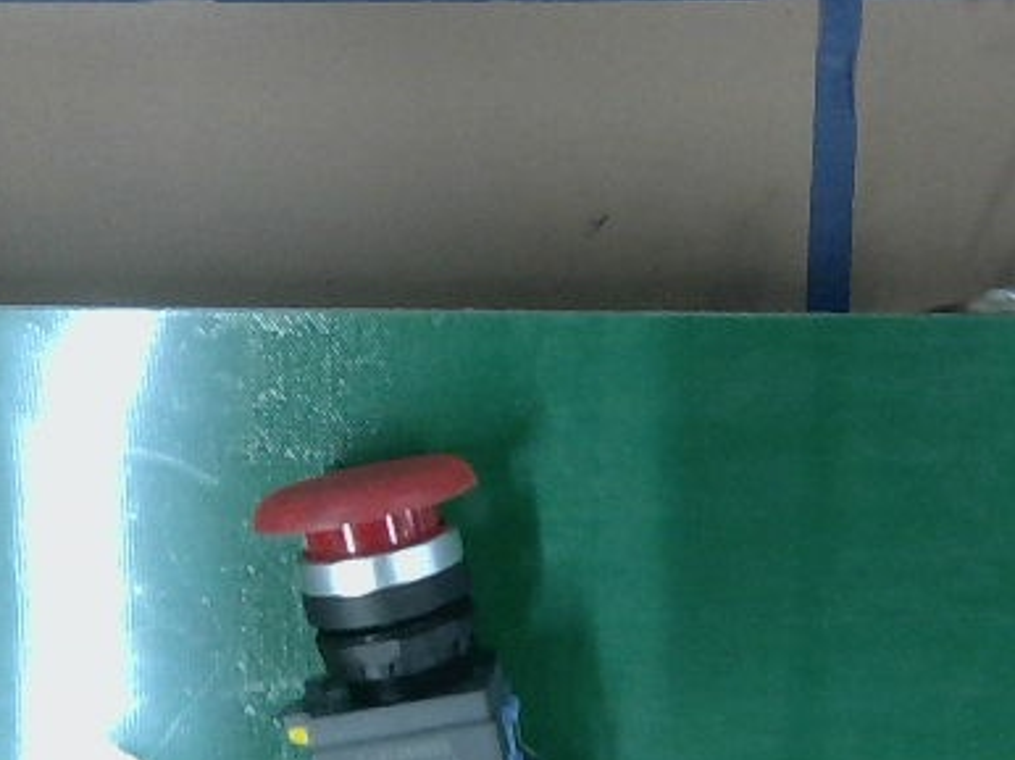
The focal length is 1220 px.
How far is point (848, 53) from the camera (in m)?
0.285
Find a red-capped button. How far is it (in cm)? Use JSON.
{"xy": [379, 508], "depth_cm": 21.2}
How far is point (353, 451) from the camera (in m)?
0.232
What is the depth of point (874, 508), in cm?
22.9
